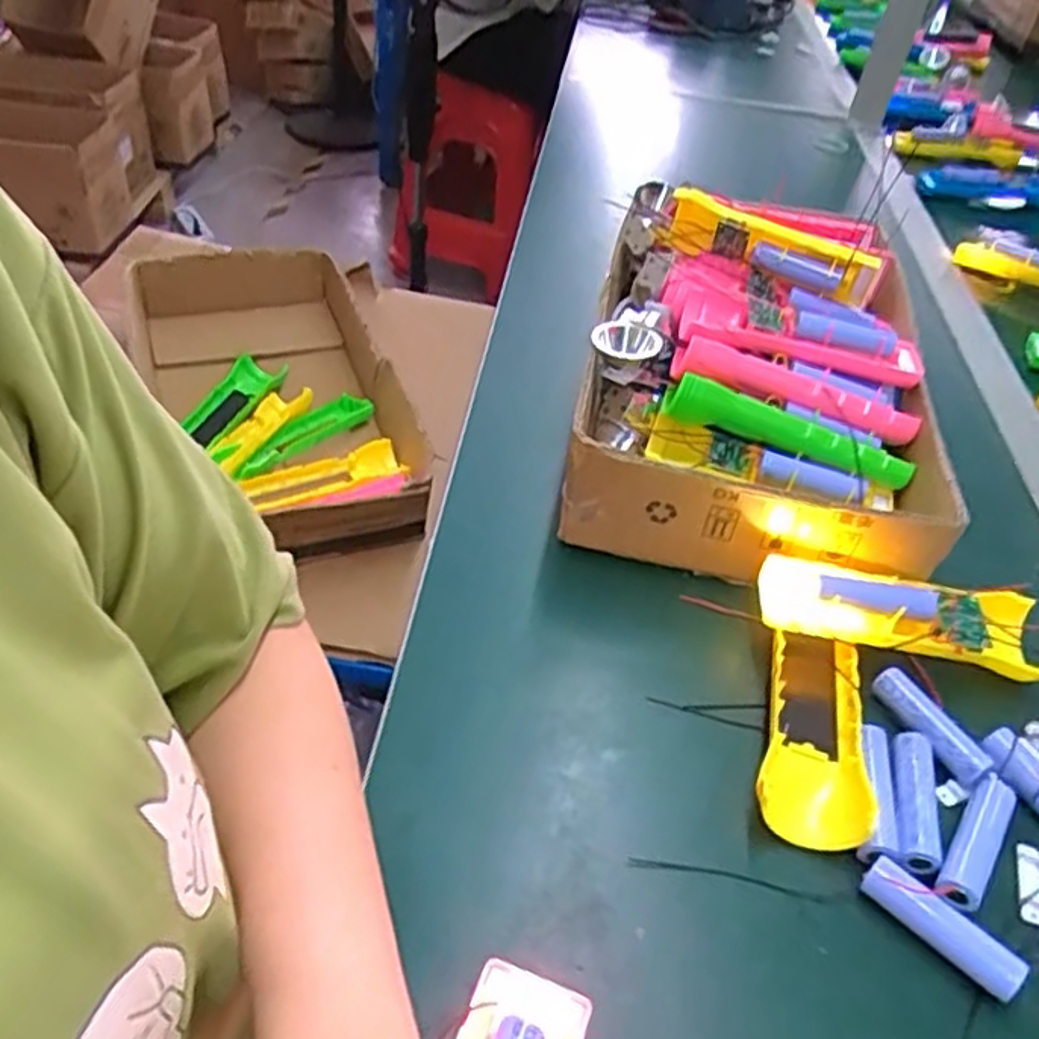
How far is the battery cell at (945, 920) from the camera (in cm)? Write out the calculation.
Opposite edges: (867, 870), (1020, 989)
Real size: about 8.0 cm
Size in pixels = sqrt((1020 - 867)^2 + (989 - 870)^2) = 194 px
Focal length: about 870 px
Depth = focal length * real size / size in pixels = 870 * 8.0 / 194 = 35.9 cm
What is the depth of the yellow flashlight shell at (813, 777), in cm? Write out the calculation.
Opposite edges: (834, 642), (810, 851)
Real size: about 10.4 cm
Size in pixels = sqrt((834 - 810)^2 + (851 - 642)^2) = 210 px
Depth = focal length * real size / size in pixels = 870 * 10.4 / 210 = 43.1 cm
